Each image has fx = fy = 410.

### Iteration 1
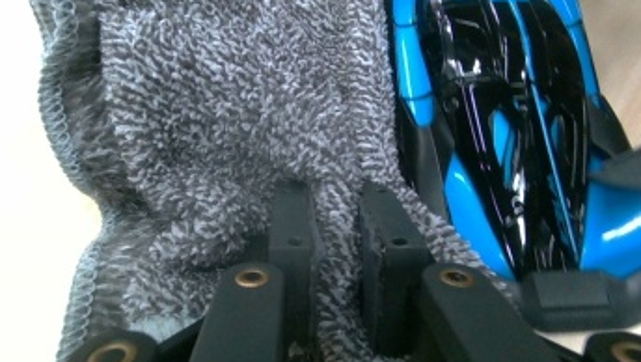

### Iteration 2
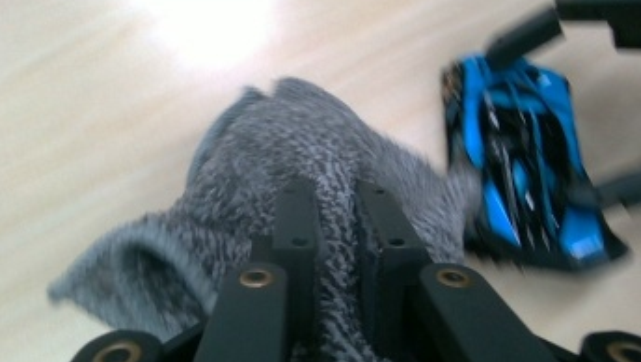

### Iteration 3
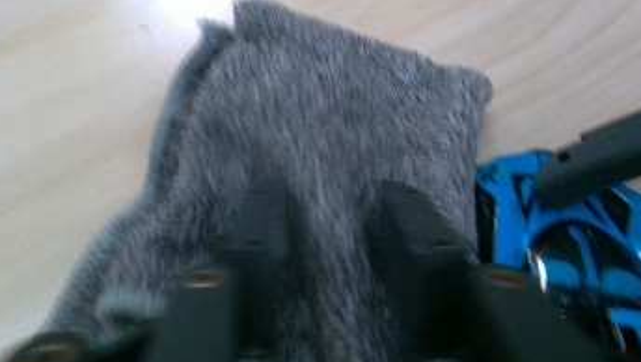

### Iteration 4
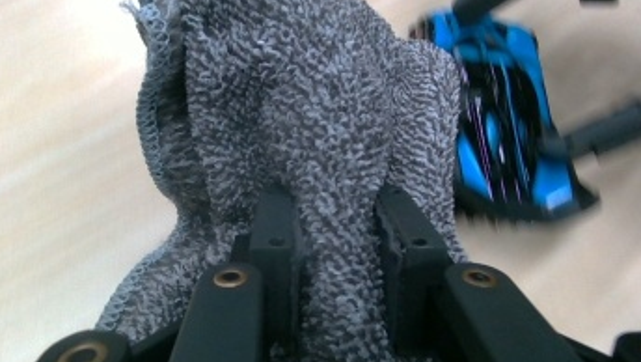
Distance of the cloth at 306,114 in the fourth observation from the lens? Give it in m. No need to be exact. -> In camera coordinates, the cloth at 306,114 in the fourth observation has a depth of 0.08 m.
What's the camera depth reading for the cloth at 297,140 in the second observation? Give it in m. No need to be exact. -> In camera coordinates, the cloth at 297,140 in the second observation has a depth of 0.16 m.
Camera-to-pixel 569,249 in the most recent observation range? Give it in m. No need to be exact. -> The estimated depth of pixel 569,249 in the most recent observation from the camera is 0.21 m.
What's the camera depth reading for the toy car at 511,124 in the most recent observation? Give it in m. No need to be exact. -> The toy car at 511,124 in the most recent observation lies at roughly 0.20 m from the camera.
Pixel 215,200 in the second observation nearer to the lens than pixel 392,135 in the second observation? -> Yes
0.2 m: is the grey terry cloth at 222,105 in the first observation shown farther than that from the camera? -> No
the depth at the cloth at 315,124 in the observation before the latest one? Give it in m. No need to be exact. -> Looking through the camera, the cloth at 315,124 in the observation before the latest one is about 0.13 m away.
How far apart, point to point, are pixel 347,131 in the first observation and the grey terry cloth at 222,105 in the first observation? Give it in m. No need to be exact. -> The segment joining pixel 347,131 in the first observation and the grey terry cloth at 222,105 in the first observation has a length of 0.03 m.
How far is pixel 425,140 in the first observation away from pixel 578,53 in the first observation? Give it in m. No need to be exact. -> The direct distance between pixel 425,140 in the first observation and pixel 578,53 in the first observation works out to 0.05 m.
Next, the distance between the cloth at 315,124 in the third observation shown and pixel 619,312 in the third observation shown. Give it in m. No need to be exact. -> Between the cloth at 315,124 in the third observation shown and pixel 619,312 in the third observation shown, the distance is 0.09 m.
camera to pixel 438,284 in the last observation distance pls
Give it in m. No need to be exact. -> The range from the camera to pixel 438,284 in the last observation is 0.07 m.
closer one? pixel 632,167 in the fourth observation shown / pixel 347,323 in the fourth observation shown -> In the comparison between pixel 632,167 in the fourth observation shown and pixel 347,323 in the fourth observation shown, the closer to the camera is pixel 347,323 in the fourth observation shown.
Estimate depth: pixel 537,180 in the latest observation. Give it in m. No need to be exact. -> Along the camera's viewing axis, pixel 537,180 in the latest observation is 0.19 m out.
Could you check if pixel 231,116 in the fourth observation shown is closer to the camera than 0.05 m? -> No
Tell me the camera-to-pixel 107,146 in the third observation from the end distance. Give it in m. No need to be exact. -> The distance between the lens and pixel 107,146 in the third observation from the end is 0.23 m.
